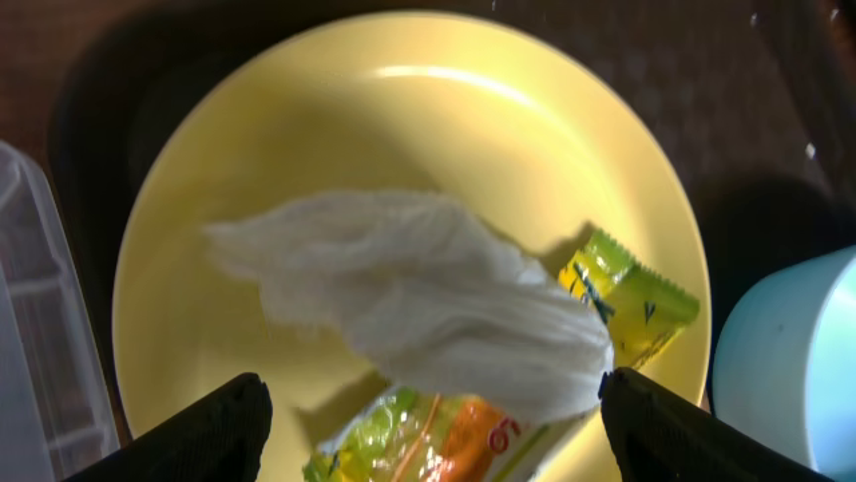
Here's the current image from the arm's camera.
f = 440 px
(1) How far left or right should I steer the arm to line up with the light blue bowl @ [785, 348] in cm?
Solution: right by 11.3cm
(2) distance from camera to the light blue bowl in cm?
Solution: 13.6cm
